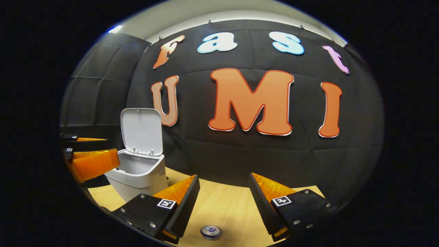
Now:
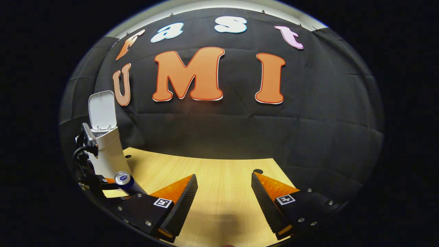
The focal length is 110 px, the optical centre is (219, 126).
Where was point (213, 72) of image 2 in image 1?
[283, 102]
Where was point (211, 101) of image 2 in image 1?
[278, 136]
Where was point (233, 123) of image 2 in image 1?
[294, 158]
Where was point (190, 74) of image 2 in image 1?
[259, 103]
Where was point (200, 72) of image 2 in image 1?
[270, 102]
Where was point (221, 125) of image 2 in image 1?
[283, 159]
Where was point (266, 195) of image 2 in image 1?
on the gripper
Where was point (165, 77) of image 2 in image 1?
[226, 102]
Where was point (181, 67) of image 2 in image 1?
[248, 92]
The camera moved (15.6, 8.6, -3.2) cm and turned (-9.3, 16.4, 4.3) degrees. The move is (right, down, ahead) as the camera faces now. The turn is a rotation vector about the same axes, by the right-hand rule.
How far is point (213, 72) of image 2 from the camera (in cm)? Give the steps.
Same point in image 1: (283, 102)
Lens distortion: too large to triangulate
Depth ~ 42.6 cm
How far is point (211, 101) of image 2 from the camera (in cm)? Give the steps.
Same point in image 1: (278, 136)
Lens distortion: too large to triangulate
Depth ~ 48.3 cm
